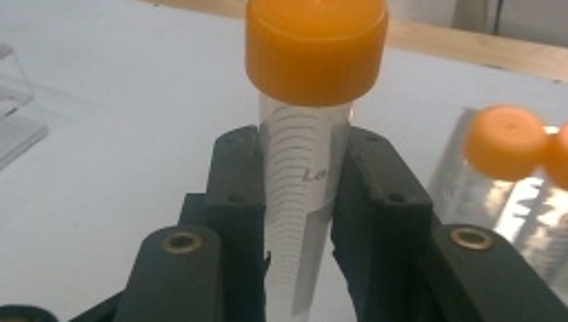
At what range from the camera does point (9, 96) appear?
0.336 metres

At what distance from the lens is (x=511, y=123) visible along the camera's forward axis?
135mm

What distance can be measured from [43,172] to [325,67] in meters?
0.313

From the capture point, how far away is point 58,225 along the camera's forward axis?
28.4cm

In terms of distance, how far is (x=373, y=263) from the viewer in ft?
0.254

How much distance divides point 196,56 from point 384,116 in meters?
0.184

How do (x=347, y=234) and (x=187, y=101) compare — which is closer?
(x=347, y=234)

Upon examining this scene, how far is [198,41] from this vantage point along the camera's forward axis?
1.519ft

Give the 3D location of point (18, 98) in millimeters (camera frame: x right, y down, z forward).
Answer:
(-188, -44, 335)

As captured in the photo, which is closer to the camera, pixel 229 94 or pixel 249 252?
pixel 249 252

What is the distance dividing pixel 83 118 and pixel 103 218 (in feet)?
0.384

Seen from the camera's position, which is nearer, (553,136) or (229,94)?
(553,136)

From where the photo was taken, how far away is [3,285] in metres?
0.252

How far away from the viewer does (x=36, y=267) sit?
0.853 ft

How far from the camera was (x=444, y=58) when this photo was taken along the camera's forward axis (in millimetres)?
415

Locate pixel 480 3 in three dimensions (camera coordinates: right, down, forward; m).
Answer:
(0.594, -0.478, 1.497)

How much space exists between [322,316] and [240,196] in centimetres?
17.5
